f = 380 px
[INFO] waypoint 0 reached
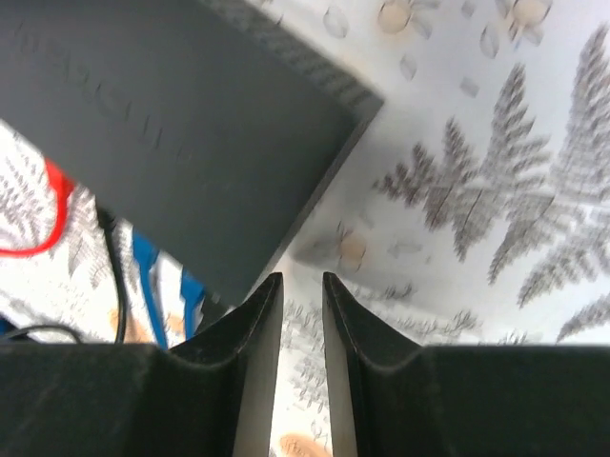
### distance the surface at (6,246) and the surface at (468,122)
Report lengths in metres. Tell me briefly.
0.330 m

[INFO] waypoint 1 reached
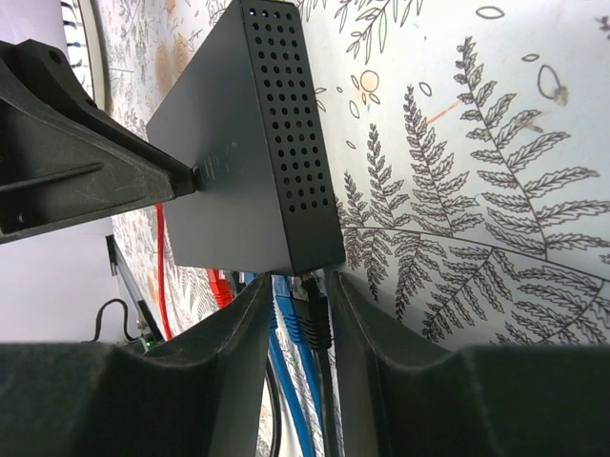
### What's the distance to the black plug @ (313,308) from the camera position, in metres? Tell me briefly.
I'd say 0.149 m.

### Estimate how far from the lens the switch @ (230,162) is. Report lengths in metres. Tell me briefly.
Depth: 0.156 m.

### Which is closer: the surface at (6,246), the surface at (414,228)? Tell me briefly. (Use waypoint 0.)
The surface at (414,228) is closest.

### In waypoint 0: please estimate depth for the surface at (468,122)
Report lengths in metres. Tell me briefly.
About 0.109 m.

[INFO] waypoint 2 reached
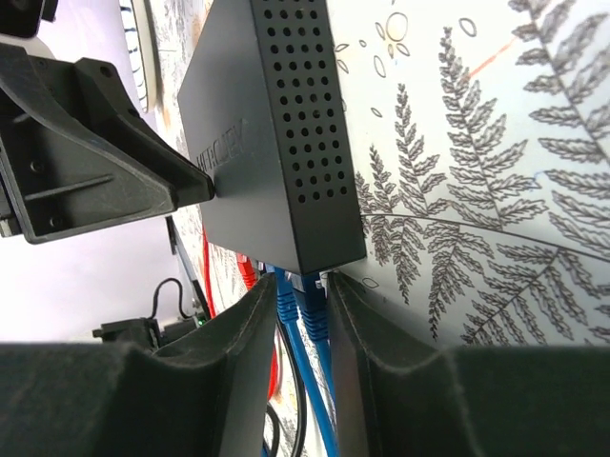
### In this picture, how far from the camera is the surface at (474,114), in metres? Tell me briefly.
It's about 0.077 m away.

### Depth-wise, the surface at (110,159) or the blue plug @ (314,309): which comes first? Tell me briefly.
That's the blue plug @ (314,309).

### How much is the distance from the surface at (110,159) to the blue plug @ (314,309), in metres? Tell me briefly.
Roughly 0.122 m.

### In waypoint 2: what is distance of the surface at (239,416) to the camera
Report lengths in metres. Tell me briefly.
Approximately 0.066 m.

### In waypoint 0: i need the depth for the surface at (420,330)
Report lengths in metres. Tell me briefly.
About 0.152 m.

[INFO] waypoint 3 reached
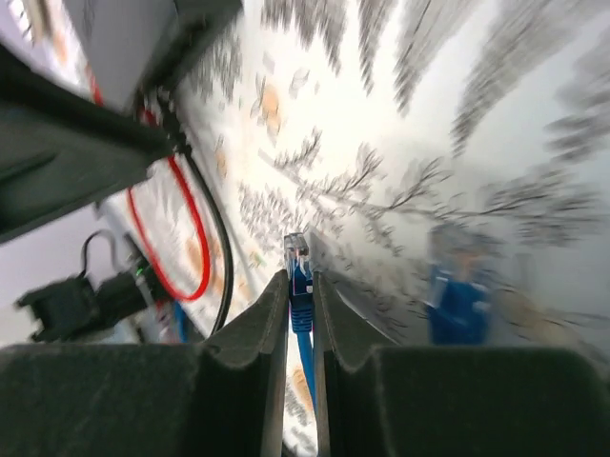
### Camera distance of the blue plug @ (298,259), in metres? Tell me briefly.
It's roughly 0.141 m from the lens.

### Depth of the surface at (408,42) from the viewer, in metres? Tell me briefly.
Around 0.086 m.

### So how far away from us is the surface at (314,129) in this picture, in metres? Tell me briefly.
Its depth is about 0.125 m.

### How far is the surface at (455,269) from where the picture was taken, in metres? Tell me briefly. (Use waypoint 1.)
Its depth is about 0.107 m.

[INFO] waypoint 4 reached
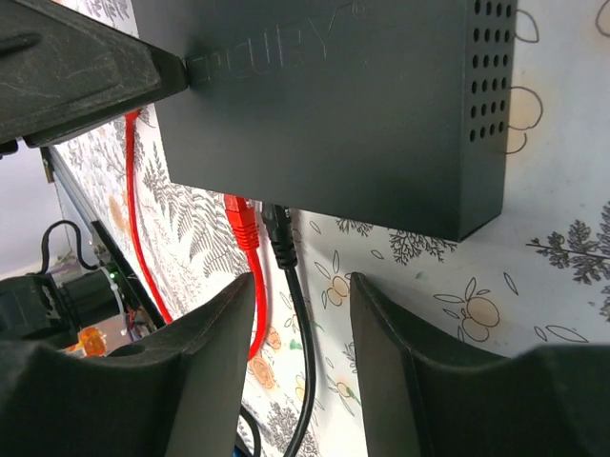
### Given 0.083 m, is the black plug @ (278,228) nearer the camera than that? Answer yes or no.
No.

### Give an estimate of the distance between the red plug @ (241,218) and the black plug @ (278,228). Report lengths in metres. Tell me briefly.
Straight line: 0.028 m.

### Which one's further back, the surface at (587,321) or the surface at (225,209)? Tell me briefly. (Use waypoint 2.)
The surface at (225,209) is more distant.

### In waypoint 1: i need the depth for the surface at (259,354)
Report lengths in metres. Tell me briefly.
Around 0.097 m.

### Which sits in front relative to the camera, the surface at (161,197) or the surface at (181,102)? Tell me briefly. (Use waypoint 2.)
The surface at (161,197) is nearer.

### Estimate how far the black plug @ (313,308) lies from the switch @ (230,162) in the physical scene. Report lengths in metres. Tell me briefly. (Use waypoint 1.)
Roughly 0.069 m.

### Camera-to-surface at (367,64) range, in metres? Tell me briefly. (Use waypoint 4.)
It's roughly 0.089 m from the lens.

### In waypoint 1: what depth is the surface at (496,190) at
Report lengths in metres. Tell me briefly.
The camera is 0.092 m from the surface at (496,190).

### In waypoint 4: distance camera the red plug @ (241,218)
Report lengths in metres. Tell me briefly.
Around 0.179 m.

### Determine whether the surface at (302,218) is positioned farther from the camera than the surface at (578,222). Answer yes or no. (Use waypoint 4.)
Yes.

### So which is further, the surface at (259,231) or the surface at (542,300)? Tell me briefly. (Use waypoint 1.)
It would be the surface at (259,231).

